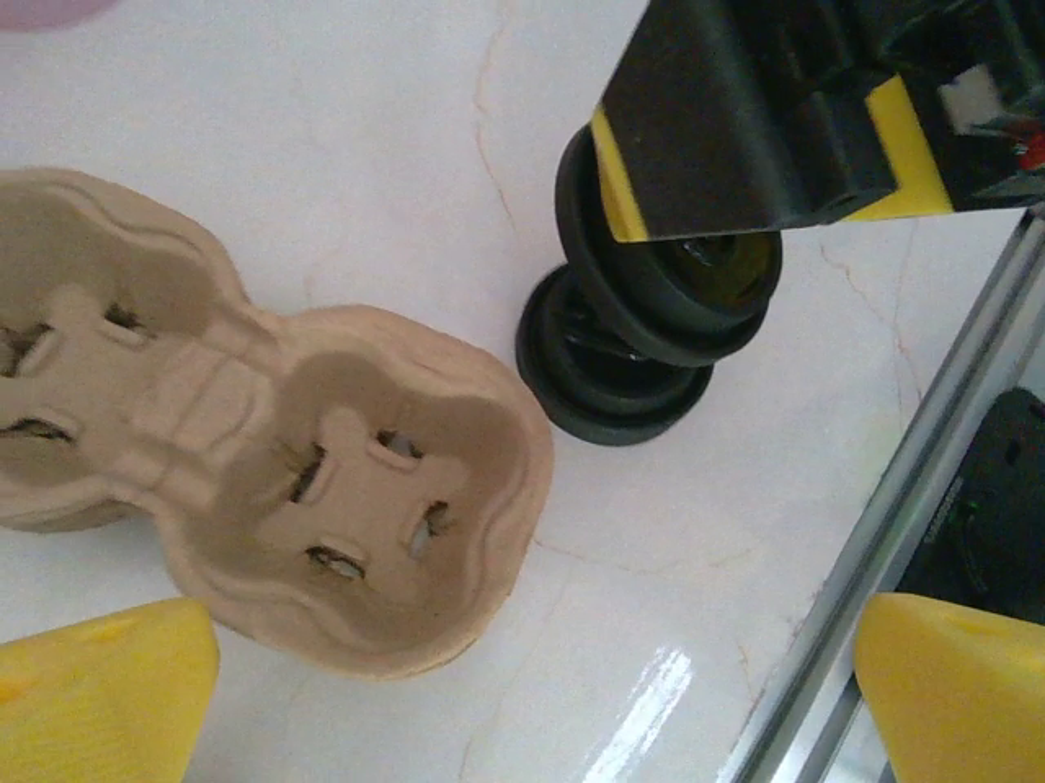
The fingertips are 16.5 cm off the work surface.
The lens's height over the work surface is 26.2 cm.
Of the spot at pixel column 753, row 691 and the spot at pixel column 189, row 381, the spot at pixel column 189, row 381 is higher.
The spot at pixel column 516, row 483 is 6.7 cm above the work surface.
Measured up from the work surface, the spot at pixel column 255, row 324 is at 6.3 cm.
